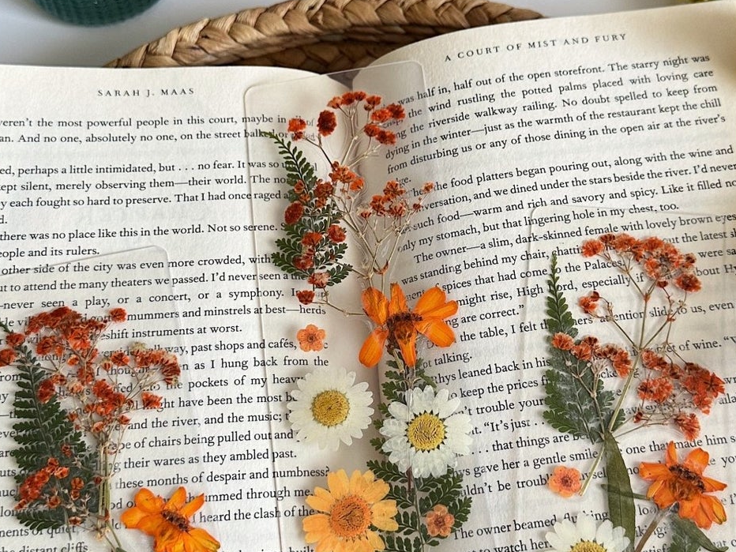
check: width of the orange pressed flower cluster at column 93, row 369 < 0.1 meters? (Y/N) Y.
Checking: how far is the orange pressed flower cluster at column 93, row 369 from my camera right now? Approximately 45 centimeters.
